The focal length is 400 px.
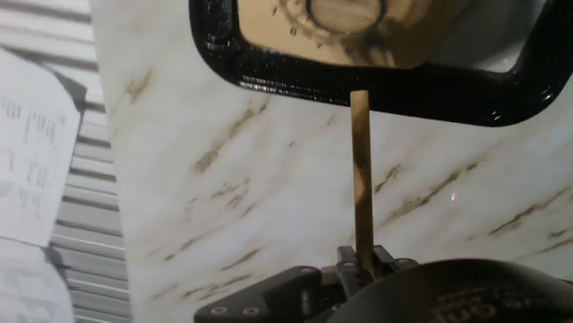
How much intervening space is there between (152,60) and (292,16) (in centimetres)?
16.1

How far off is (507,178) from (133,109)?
36.5 centimetres

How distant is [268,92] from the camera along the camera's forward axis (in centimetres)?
35.1

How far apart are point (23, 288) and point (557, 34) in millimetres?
719

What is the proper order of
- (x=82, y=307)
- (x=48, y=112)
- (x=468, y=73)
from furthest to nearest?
(x=82, y=307)
(x=48, y=112)
(x=468, y=73)

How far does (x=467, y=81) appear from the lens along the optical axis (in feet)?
1.079

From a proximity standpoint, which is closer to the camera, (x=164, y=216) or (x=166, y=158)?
(x=166, y=158)

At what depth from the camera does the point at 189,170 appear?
16.88 inches

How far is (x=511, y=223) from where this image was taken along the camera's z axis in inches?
16.63

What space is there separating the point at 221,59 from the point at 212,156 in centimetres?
11.3

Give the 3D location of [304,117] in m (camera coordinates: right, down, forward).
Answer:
(0.012, -0.042, 0.375)

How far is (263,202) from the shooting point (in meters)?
0.444

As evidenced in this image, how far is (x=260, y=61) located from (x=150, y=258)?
0.319m

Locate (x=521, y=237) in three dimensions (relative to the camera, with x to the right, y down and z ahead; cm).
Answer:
(24.3, 7.9, 43.2)

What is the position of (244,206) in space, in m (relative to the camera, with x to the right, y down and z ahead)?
(-0.053, 0.049, 0.451)

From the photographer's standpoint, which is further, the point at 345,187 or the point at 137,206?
the point at 137,206

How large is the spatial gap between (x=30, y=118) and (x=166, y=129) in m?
0.142

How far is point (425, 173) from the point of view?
0.397 metres

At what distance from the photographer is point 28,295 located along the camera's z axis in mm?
609

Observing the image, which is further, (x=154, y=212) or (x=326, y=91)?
(x=154, y=212)

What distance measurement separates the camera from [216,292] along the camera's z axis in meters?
0.549

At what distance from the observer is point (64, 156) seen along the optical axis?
436 millimetres

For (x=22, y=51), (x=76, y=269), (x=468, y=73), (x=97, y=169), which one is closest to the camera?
(x=468, y=73)
